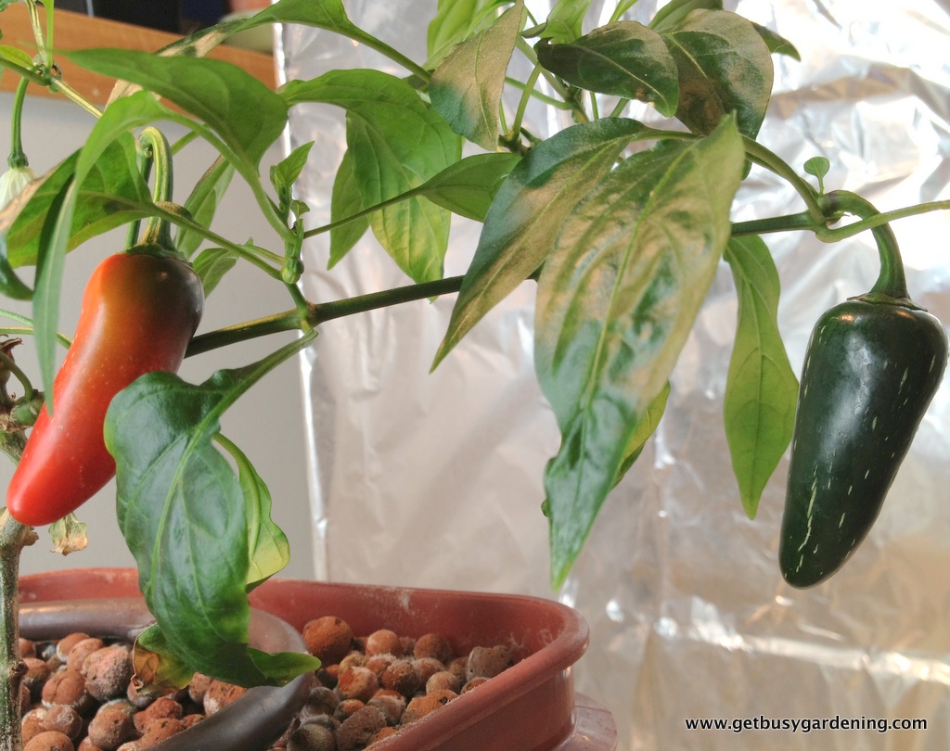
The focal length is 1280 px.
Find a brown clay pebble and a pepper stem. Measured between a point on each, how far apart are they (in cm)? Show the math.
Brown clay pebble: at (109, 672), depth ≈ 34.2 cm
Pepper stem: at (159, 186), depth ≈ 29.3 cm
Offset in the image plane ≈ 12.5 cm
Depth offset = 34.2 − 29.3 = 4.9 cm
Straight-line distance = √(offset in the image plane² + depth offset²) = √(12.5² + 4.9²) = 13.4 cm
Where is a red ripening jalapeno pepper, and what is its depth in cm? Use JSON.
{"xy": [102, 367], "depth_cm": 26.3}
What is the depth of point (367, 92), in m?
0.287
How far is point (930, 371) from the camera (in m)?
0.261
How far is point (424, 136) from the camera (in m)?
0.304
